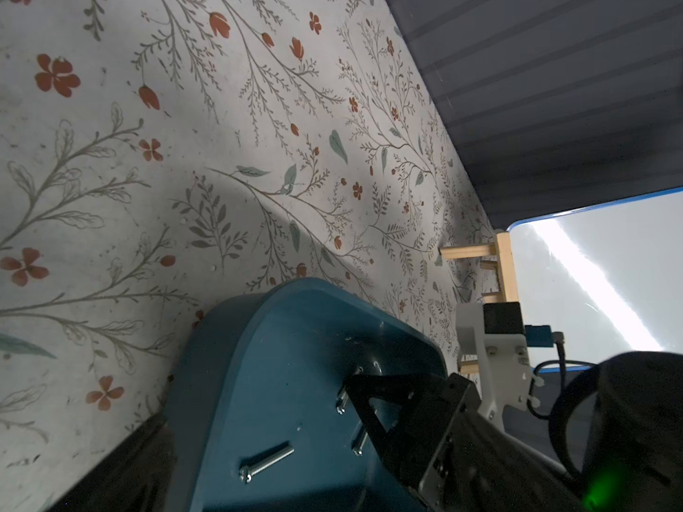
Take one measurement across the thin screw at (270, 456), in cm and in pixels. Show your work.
True size: about 3.7 cm
Opposite edges: (240, 477), (289, 445)
Size in the image = sqrt((289 - 240)^2 + (477 - 445)^2) = 59 px
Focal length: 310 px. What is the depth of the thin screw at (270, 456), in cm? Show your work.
Distance = focal length * true size / size in the image = 310 * 3.7 / 59 = 19.4 cm
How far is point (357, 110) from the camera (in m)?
0.31
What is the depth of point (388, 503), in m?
0.27
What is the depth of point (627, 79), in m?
0.41
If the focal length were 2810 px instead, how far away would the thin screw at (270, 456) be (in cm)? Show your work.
Distance = focal length * true size / size in the image = 2810 * 3.7 / 59 = 176.2 cm
